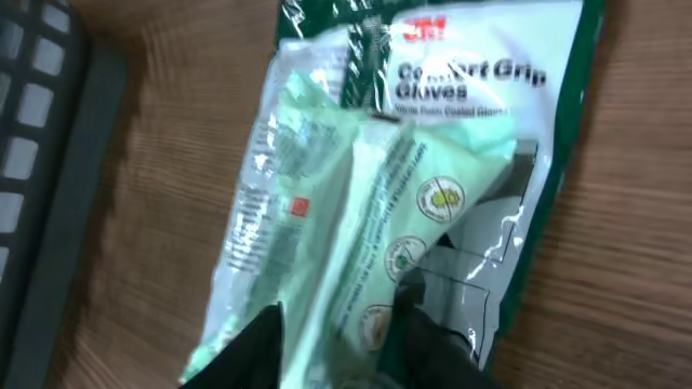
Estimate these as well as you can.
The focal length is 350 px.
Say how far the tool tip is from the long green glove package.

35 mm

